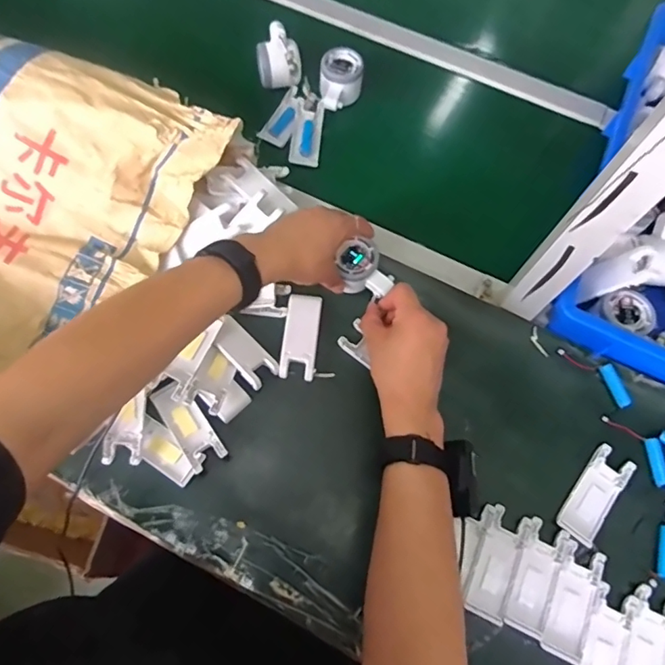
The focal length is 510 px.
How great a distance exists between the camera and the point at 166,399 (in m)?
0.56

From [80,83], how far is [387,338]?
1.405ft

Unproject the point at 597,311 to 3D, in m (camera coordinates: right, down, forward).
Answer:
(0.301, -0.024, 0.597)

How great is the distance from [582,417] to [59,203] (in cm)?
64.9

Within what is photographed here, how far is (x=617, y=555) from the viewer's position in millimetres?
534

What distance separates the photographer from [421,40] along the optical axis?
0.84 m

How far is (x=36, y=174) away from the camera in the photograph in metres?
0.56

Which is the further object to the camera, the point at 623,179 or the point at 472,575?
the point at 472,575

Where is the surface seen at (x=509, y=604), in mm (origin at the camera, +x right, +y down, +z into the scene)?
(174, 268, 511)

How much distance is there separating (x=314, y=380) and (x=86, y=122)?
1.232ft

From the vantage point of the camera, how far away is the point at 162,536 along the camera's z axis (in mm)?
522

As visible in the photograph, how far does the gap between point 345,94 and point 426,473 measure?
543mm

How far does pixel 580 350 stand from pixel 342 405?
28.9 centimetres

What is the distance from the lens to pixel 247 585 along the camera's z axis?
50.6cm

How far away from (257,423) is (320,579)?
0.17 m

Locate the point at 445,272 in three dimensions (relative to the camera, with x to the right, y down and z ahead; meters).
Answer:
(0.137, -0.073, 0.631)

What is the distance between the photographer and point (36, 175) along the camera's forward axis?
1.841 ft

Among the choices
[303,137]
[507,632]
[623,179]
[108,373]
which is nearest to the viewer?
[108,373]

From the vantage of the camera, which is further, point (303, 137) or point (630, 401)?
point (303, 137)

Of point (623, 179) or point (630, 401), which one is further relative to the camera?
point (630, 401)

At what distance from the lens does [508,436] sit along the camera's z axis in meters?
0.58

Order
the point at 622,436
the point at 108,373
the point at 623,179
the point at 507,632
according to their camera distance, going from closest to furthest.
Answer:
the point at 108,373 < the point at 623,179 < the point at 507,632 < the point at 622,436

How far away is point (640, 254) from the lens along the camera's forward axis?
0.57 metres
